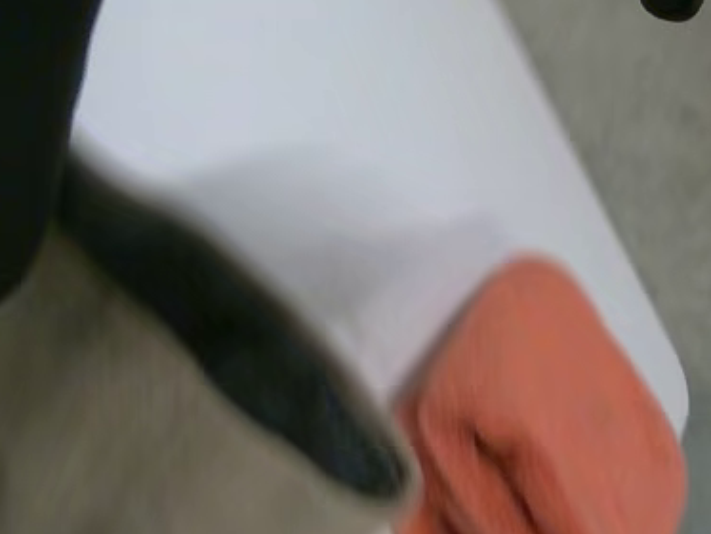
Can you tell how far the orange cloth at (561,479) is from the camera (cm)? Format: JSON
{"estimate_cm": 29.6}

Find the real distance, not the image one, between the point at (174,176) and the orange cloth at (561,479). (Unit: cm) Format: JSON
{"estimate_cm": 20.1}

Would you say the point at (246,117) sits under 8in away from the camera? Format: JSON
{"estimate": false}

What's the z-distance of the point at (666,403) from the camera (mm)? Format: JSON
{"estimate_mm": 624}

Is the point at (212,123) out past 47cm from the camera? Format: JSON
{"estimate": false}

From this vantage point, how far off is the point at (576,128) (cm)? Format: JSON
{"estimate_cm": 67.1}

